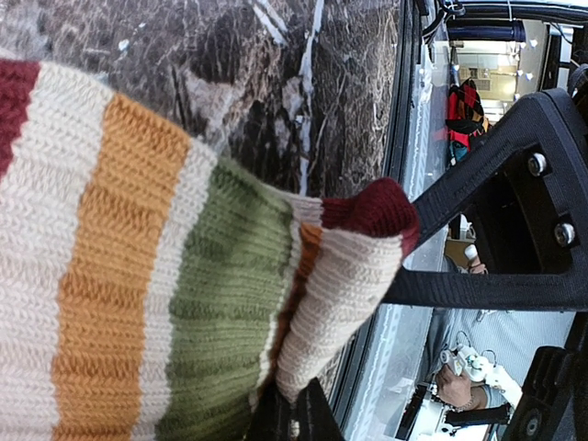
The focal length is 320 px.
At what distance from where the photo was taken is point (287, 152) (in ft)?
0.31

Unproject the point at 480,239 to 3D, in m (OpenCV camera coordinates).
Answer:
(0.078, 0.007, 0.111)

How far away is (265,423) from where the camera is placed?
62 mm

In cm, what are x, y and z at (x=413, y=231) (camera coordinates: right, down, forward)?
(3.5, 0.3, 8.1)

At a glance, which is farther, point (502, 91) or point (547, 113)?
point (502, 91)

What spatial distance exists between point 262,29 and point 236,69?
0.058 ft

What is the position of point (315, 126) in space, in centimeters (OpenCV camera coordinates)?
(1.0, -3.3, 10.6)

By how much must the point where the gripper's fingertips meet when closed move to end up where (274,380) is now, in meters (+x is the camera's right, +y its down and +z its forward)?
(-0.005, -0.009, -0.012)

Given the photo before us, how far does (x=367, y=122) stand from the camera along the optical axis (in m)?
0.15

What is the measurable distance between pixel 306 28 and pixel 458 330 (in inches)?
38.17

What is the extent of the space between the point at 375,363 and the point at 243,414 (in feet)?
0.53

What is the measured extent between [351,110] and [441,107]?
0.36 m

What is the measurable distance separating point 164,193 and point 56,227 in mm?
18

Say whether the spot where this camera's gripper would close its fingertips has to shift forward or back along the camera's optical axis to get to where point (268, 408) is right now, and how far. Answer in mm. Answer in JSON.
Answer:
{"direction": "back", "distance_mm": 22}

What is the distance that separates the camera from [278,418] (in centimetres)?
6.4

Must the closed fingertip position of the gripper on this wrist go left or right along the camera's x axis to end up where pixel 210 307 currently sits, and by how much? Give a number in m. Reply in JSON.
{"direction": "left", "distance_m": 0.016}

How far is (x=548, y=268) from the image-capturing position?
0.08 meters

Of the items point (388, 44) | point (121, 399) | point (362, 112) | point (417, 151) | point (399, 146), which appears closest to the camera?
point (121, 399)

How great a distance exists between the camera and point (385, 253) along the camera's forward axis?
7.6cm

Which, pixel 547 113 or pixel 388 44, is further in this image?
pixel 388 44

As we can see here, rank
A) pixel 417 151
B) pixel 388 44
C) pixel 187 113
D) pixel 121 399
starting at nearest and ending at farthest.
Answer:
pixel 121 399, pixel 187 113, pixel 388 44, pixel 417 151

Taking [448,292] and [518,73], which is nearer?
[448,292]

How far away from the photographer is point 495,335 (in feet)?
2.54

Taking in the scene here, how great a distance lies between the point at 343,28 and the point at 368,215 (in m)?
0.09

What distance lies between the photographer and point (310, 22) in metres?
0.10

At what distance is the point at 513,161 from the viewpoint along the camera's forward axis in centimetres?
7.4

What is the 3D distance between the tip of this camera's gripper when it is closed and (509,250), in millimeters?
96
